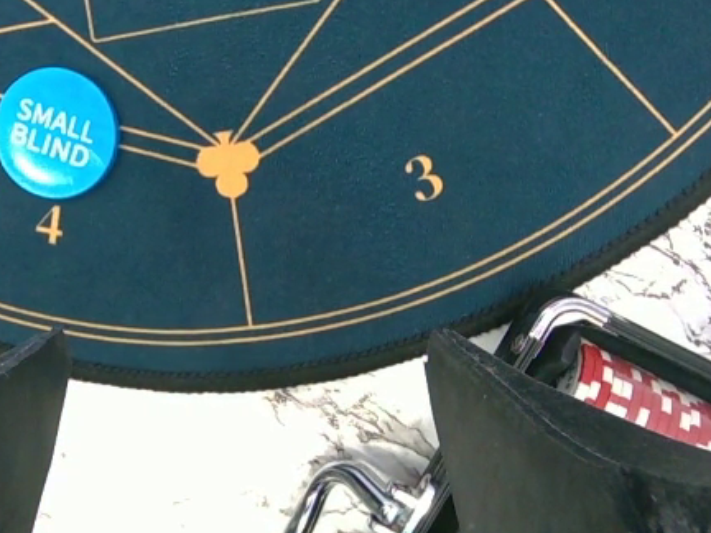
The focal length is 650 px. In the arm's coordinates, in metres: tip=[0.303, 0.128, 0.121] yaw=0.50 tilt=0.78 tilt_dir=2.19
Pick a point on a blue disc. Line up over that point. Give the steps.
Blue disc: pixel (55, 117)
Going straight down, the gripper lands at: (288, 288)
Error right in the image ≈ -0.089 m
Error up in the image ≈ 0.068 m
Image right, in the arm's axes = (cos(yaw), sin(yaw)) = (cos(0.50), sin(0.50)) = (0.878, 0.479)
Image up, in the arm's axes = (-sin(yaw), cos(yaw)) = (-0.479, 0.878)
Move = error right · image right + error up · image up = -0.089 · (0.878, 0.479) + 0.068 · (-0.479, 0.878) = (-0.111, 0.017) m
Goal = tip + move = (0.303, 0.128) + (-0.111, 0.017) = (0.192, 0.145) m
Distance to move = √((-0.111)² + 0.017²) = 0.112 m
Already lined up (within 0.02 m)? 0.112 ≥ 0.02, so no
